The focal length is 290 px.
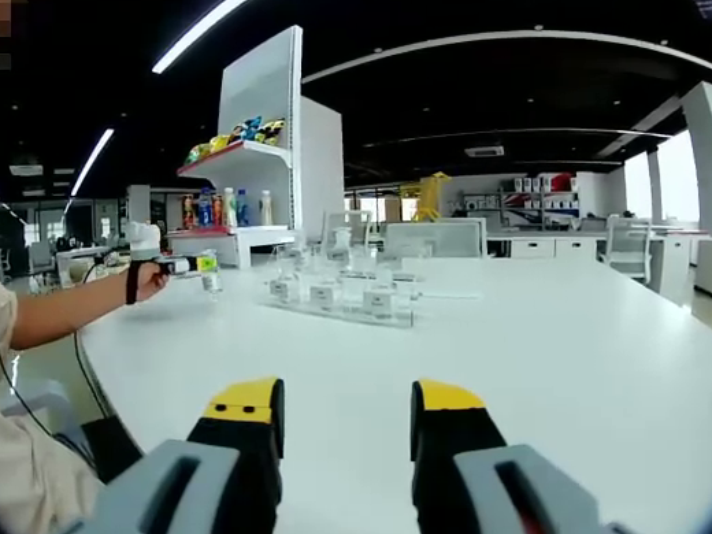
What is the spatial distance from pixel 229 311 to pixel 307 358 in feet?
0.919

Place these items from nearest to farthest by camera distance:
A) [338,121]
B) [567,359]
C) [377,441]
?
[377,441], [567,359], [338,121]

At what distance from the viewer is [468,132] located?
4366 millimetres

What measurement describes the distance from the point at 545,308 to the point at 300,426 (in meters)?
0.462

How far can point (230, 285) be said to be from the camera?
79.7cm

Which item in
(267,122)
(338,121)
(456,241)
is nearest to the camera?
(456,241)

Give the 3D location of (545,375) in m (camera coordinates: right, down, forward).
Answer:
(0.204, 0.122, 0.247)

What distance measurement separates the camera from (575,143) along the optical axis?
4.010 m

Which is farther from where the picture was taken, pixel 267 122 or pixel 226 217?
pixel 267 122

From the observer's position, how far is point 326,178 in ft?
11.803

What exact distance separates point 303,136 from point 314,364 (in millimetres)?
3367

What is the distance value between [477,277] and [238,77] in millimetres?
1813

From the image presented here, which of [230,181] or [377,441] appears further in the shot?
[230,181]

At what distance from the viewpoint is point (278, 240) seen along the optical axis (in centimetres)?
128.4

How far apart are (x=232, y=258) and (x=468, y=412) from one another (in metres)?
1.178

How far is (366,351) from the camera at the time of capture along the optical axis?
0.371 meters

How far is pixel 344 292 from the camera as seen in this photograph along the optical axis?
51.2 centimetres

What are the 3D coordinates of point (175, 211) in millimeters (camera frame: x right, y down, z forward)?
(-3892, -1134, 5282)

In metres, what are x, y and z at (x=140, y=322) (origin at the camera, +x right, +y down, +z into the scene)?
(-0.418, 0.118, 0.442)

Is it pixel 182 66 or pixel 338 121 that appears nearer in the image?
pixel 182 66

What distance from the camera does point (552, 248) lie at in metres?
1.982

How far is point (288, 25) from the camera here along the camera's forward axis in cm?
194.8

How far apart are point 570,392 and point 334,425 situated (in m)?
0.228
